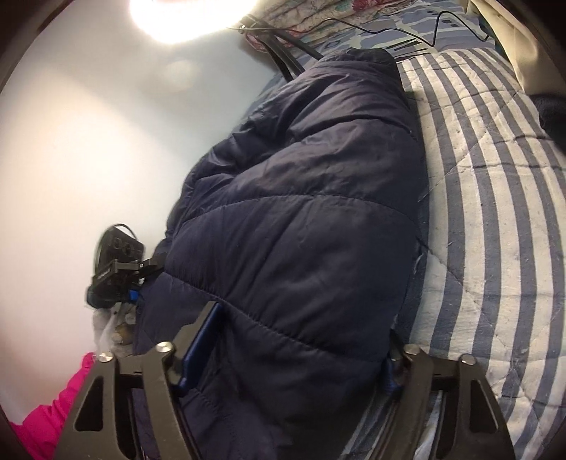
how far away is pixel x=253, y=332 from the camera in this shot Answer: approx. 90 mm
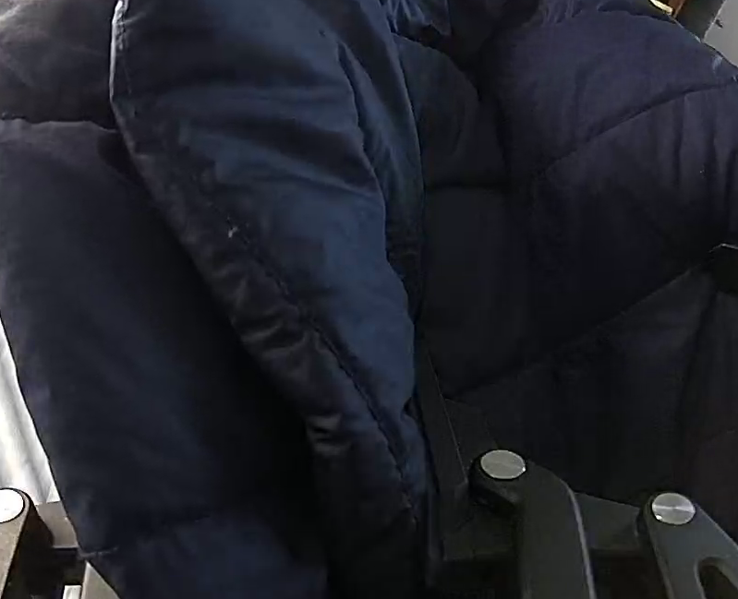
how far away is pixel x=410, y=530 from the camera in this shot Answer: approx. 79 mm
